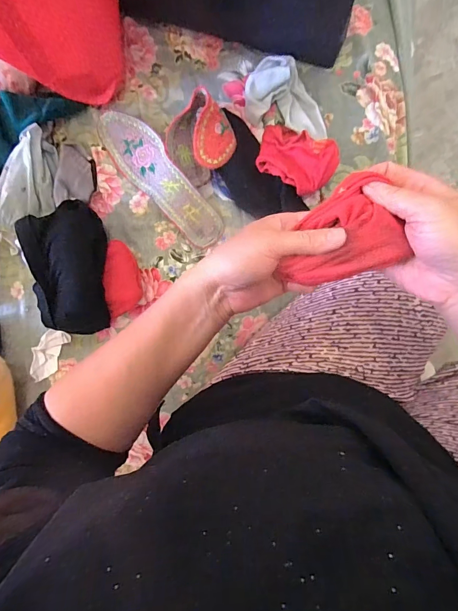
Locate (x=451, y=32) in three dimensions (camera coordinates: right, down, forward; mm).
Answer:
(630, -773, 987)

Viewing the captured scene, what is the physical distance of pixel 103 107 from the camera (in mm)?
507

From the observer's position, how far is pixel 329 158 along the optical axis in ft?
1.44

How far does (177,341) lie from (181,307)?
0.03m

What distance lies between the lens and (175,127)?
46.4cm

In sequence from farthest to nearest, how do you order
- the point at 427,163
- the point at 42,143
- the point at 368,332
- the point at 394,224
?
the point at 427,163 > the point at 42,143 > the point at 368,332 > the point at 394,224

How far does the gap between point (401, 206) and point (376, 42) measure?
0.39m

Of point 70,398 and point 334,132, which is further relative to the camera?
point 334,132

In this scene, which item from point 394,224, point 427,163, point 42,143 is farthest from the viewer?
point 427,163

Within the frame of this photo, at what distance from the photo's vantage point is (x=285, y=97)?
0.48m

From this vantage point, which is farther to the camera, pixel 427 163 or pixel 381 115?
pixel 427 163

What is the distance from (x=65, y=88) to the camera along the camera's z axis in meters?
0.46

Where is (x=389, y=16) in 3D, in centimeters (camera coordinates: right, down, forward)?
(23.0, -41.3, 49.9)

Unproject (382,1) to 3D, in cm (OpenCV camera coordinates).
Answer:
(21.9, -43.4, 49.8)

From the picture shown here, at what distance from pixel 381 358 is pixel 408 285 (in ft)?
0.49

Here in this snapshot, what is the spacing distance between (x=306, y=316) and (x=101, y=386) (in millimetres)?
250

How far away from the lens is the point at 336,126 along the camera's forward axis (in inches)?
19.42

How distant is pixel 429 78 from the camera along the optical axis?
0.97 metres

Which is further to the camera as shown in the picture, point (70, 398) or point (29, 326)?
point (29, 326)

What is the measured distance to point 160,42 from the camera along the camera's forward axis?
1.669 feet

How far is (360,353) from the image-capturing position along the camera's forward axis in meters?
0.39

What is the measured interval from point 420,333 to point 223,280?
10.50 inches

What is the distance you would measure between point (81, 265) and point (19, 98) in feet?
0.80
